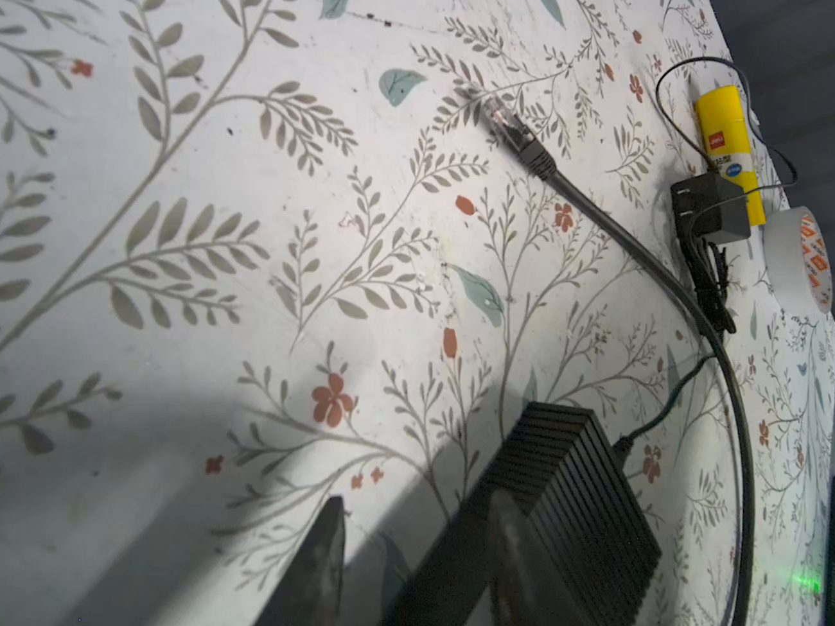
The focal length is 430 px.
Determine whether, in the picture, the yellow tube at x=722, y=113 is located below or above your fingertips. Above.
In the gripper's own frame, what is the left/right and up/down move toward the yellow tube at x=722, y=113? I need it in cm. Right: 22.5cm / up: 4.4cm.
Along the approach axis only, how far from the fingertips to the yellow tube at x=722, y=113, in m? 0.263m.
